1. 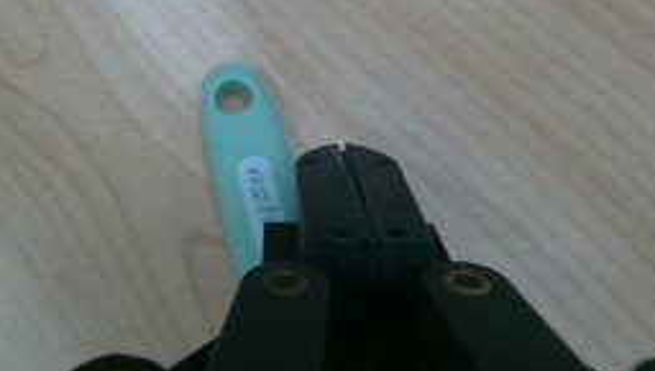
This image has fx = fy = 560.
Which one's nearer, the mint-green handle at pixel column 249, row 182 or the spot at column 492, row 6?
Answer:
mint-green handle at pixel column 249, row 182
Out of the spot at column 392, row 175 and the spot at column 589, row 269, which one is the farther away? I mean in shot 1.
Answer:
spot at column 589, row 269
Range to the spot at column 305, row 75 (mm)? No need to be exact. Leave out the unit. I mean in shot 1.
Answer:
125
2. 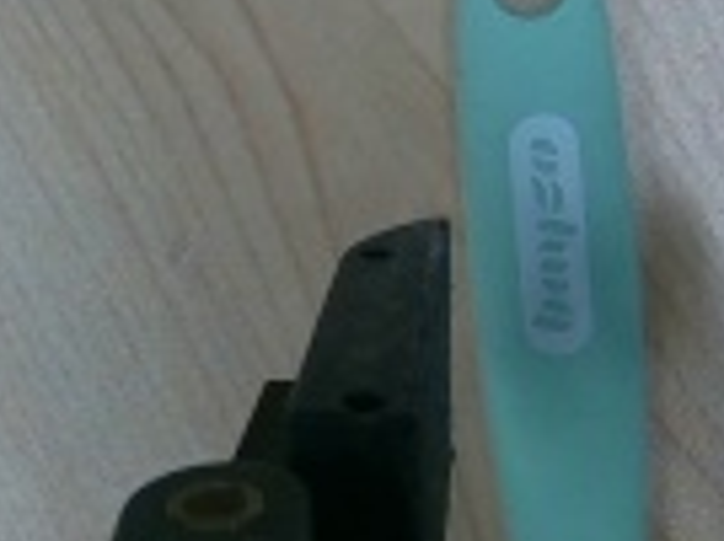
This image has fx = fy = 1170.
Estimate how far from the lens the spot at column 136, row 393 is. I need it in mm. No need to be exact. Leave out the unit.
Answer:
132
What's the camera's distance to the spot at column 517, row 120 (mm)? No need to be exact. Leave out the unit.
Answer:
121
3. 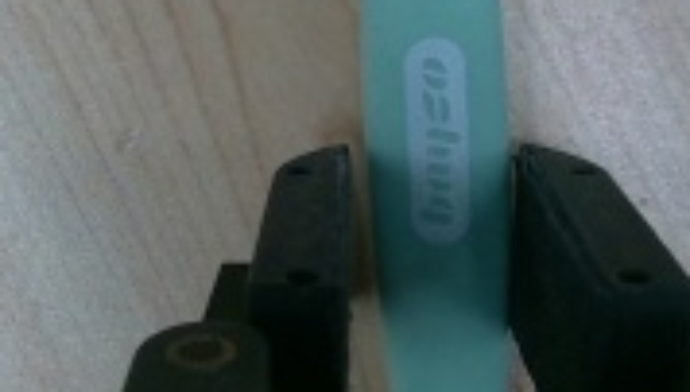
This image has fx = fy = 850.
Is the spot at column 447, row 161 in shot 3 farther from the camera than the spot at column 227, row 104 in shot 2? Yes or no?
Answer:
no
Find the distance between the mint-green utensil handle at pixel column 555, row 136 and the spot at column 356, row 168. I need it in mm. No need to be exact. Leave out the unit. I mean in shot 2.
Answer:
22
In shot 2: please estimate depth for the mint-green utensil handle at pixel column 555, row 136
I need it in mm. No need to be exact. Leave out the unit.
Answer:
121
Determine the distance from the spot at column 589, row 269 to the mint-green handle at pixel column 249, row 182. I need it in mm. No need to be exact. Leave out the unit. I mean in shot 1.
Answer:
74
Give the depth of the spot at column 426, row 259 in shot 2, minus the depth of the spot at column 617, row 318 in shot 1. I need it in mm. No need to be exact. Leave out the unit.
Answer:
-28
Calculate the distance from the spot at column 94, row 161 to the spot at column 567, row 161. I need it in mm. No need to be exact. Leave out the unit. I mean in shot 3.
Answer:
60
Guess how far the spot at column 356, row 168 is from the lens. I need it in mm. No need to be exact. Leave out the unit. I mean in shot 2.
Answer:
127
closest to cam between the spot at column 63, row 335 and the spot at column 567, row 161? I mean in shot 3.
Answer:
spot at column 567, row 161
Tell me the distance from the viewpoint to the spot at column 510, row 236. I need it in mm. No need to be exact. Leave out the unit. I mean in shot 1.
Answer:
122
